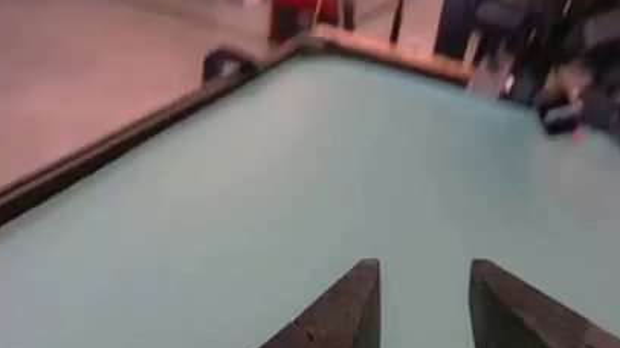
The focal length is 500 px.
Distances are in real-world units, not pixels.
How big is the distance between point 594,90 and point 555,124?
5.9cm

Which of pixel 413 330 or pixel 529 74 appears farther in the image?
pixel 529 74

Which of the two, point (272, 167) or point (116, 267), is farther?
point (272, 167)

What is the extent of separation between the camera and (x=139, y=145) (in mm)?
554

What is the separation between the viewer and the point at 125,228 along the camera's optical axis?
0.443 m

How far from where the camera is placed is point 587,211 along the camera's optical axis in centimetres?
51.8

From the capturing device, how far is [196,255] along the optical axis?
0.421m

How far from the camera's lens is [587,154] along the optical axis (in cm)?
63.6

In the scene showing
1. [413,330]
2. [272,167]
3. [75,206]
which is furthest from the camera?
[272,167]

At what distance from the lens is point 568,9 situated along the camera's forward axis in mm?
582

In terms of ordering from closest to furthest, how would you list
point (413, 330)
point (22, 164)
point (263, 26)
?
point (413, 330) → point (22, 164) → point (263, 26)

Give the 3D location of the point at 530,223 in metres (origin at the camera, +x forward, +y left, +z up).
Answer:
(0.491, -0.231, -0.052)

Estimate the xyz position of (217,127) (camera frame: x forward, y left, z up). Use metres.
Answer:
(0.602, 0.105, 0.054)

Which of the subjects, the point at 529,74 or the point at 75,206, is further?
the point at 529,74

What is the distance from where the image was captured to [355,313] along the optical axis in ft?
0.249

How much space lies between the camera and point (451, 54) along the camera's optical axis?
1.194 metres

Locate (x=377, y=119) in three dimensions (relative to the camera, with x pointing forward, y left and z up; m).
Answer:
(0.657, -0.092, 0.072)

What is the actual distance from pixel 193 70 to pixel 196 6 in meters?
1.118

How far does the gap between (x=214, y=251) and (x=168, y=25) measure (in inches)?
132.13

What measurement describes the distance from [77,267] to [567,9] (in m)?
0.599

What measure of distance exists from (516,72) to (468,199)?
297 mm

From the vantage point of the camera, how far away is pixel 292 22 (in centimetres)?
317.4

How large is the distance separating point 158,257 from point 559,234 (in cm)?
38.3
